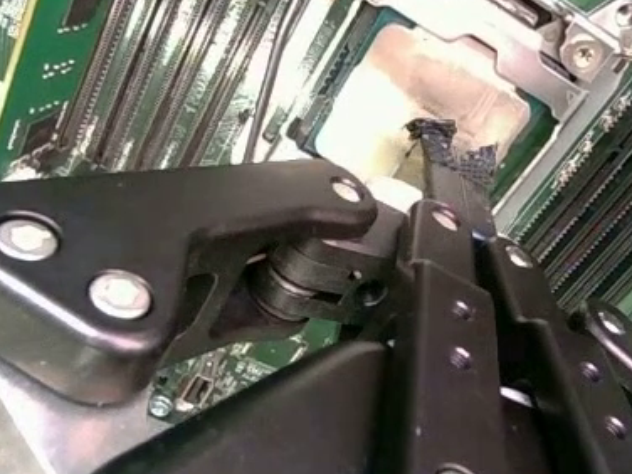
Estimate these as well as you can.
(1) Could you tell me how far apart pixel [200, 232] and the chip located at [367, 94] really are? Report lengths in millimeters. No need to be exact.
Solution: 84 millimeters
(2) Could you tell me how far apart pixel [237, 194] and pixel [469, 24] really are? Report lengths in millimeters. No need to be exact.
Solution: 79 millimeters
(3) Could you tell me how far apart pixel [394, 258] and pixel [194, 397] really are? Report lengths in millimeters. No need to be exact.
Solution: 124 millimeters
(4) Could you tell me how far apart pixel [542, 254] and pixel [347, 41] really are? Report lengths in millimeters. No need to be exact.
Solution: 82 millimeters
(5) Can you tell how far pixel [200, 232] is from the camera? Report lengths in millimeters. No need to be exact.
Solution: 87 millimeters
